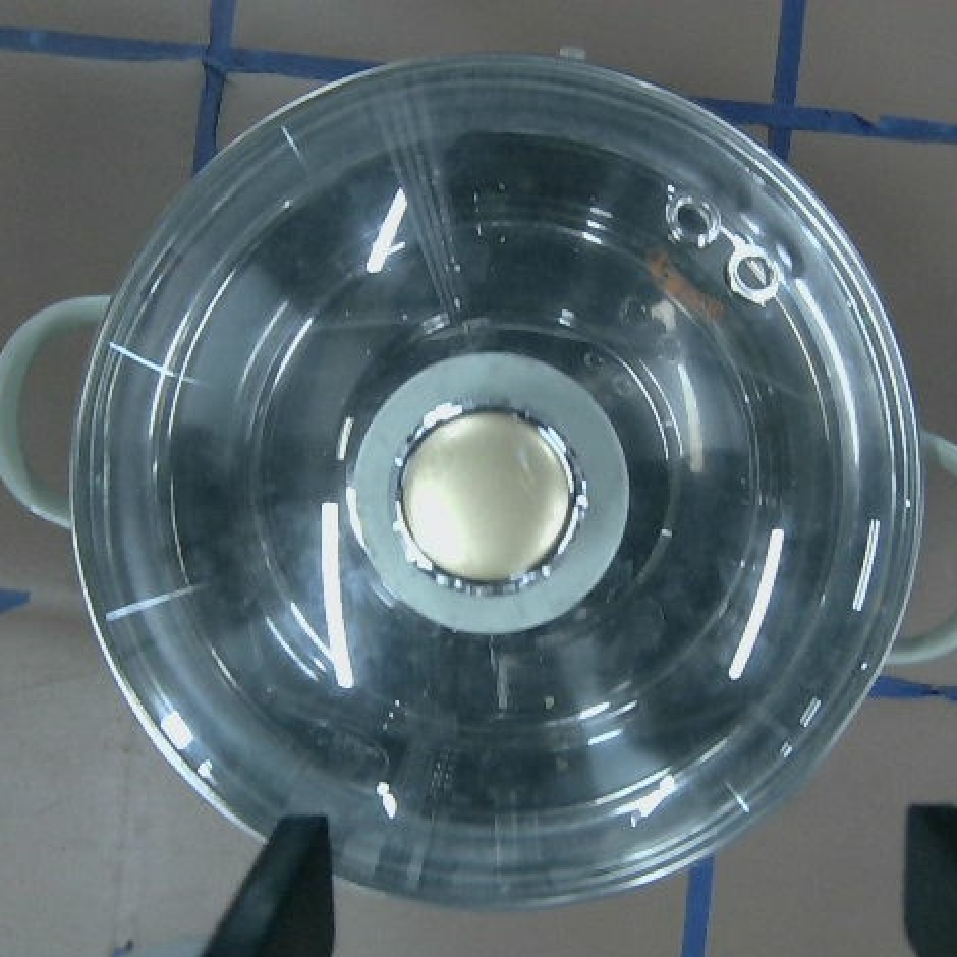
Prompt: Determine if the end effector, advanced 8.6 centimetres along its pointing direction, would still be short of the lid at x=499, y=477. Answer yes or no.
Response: No

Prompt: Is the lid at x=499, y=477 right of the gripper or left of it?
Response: Left

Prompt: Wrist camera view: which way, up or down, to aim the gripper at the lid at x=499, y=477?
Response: Up

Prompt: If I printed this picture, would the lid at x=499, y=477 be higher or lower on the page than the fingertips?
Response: Higher

